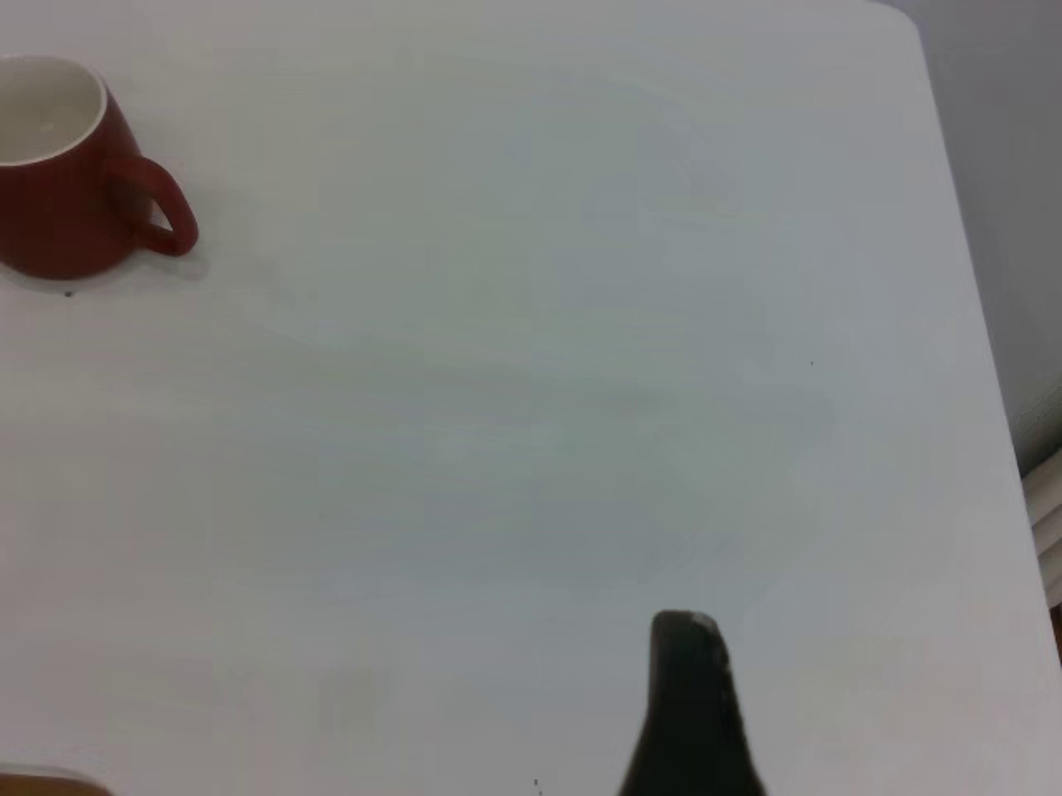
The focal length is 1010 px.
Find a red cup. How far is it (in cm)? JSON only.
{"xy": [67, 174], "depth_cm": 48.3}
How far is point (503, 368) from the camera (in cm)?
54.9
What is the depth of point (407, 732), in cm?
45.3
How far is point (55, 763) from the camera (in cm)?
43.5
